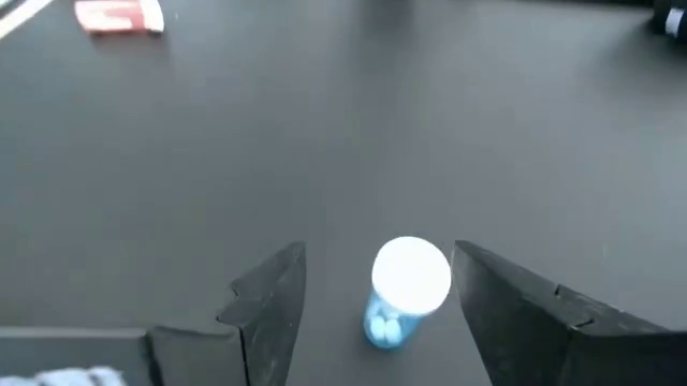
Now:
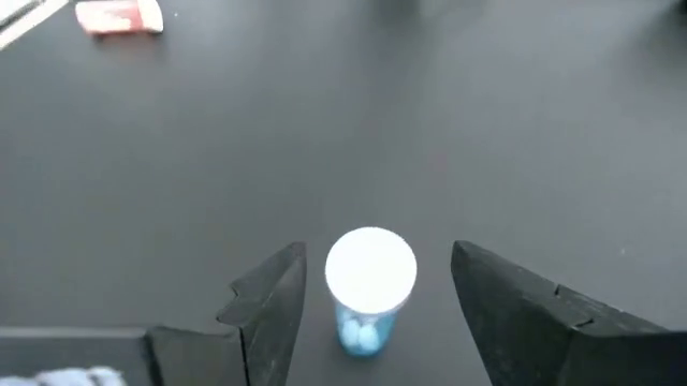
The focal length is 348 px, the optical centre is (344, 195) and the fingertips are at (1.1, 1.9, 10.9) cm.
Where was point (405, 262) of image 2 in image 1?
[439, 268]
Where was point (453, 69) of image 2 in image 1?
[447, 74]
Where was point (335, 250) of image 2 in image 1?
[380, 257]
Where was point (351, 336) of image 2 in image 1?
[378, 329]
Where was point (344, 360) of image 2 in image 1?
[368, 353]
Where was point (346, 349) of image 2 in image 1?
[373, 341]
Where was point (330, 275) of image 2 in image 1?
[377, 278]
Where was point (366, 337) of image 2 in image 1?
[390, 331]
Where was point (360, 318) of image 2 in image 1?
[384, 314]
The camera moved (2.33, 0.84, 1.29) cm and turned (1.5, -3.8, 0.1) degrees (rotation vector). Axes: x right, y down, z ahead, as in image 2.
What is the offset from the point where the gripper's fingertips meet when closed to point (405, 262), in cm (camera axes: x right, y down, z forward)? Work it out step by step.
Same point in image 1: (439, 268)
Lens distortion: small
Without the rotation = (439, 268) rotated by (-1.5, 3.8, -0.1) degrees = (465, 279)
Parallax in x = 465 - 405 = 60 px
Pixels from centre = 465 - 344 = 121 px
Depth = (focal length * move right - pixels from centre * move ahead) / parallax = (348 * 2.33 - 121 * 1.29) / 60 = (810.84 - 156.09) / 60 = 654.75 / 60 = 10.9 cm
Right of the camera = (x - centre x) * depth / focal length = (405 - 344) * 10.9 / 348 = 1.9 cm
Down from the camera = (y - centre y) * depth / focal length = (262 - 195) * 10.9 / 348 = 2.1 cm
From the fingertips = (right, down, depth) - fingertips = (1.9, 2.1, 10.9) - (1.1, 1.9, 10.9) = (0.8, 0.2, 0.0) cm
Would the fingertips close on that exact spot? yes
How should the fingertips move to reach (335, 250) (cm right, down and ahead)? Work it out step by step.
Same point in image 1: (380, 257)
Lens distortion: small
Without the rotation = (380, 257) rotated by (-1.5, 3.8, -0.1) degrees = (404, 267)
Parallax in x = 404 - 335 = 69 px
Pixels from centre = 404 - 344 = 60 px
Depth = (focal length * move right - pixels from centre * move ahead) / parallax = (348 * 2.33 - 60 * 1.29) / 69 = (810.84 - 77.4) / 69 = 733.44 / 69 = 10.6 cm
Right of the camera = (x - centre x) * depth / focal length = (335 - 344) * 10.6 / 348 = -0.3 cm
Down from the camera = (y - centre y) * depth / focal length = (250 - 195) * 10.6 / 348 = 1.7 cm
From the fingertips = (right, down, depth) - fingertips = (-0.3, 1.7, 10.6) - (1.1, 1.9, 10.9) = (-1.4, -0.2, -0.3) cm
Would the fingertips close on that exact spot? yes
